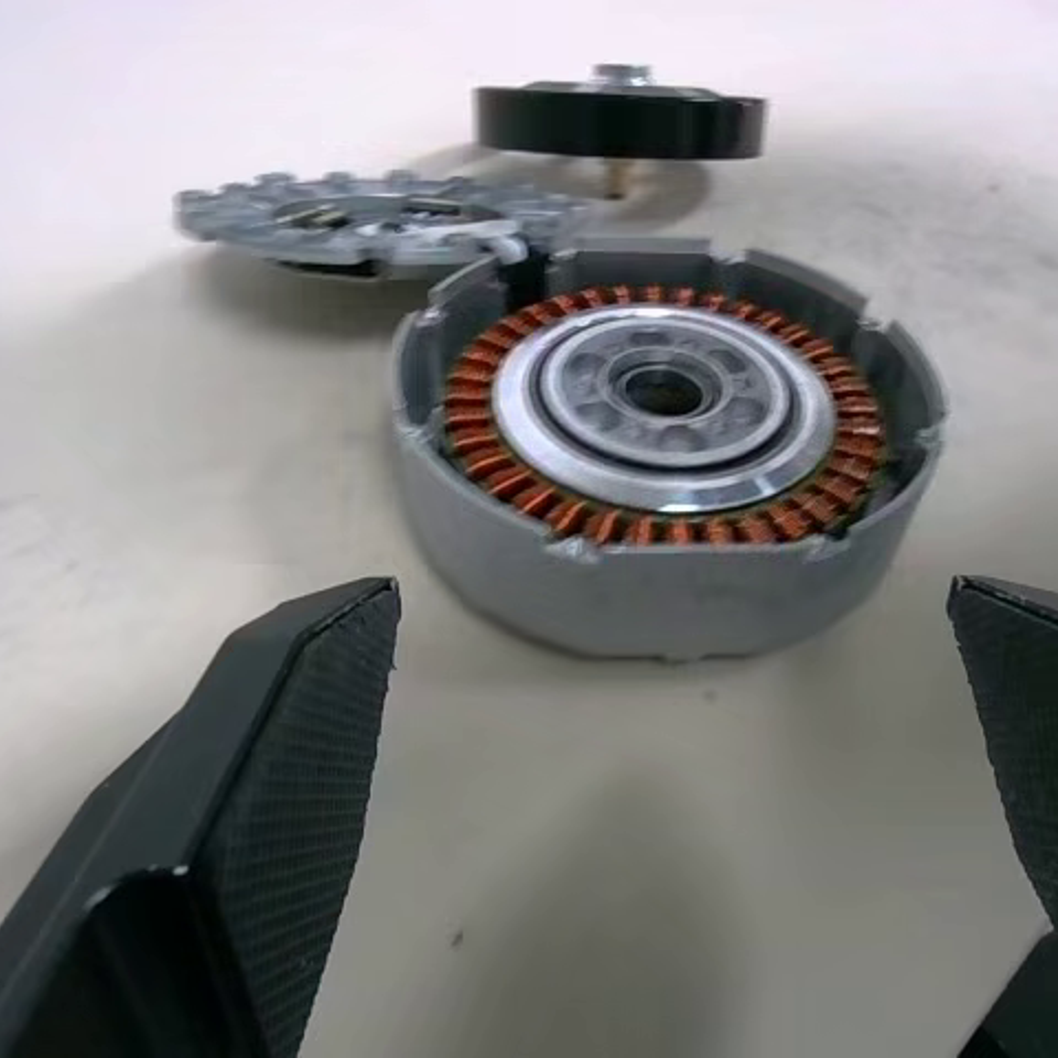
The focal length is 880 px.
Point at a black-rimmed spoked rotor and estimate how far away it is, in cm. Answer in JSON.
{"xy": [622, 120], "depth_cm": 21.1}
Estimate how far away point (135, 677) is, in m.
0.125
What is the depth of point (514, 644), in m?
0.134
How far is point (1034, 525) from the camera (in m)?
0.161
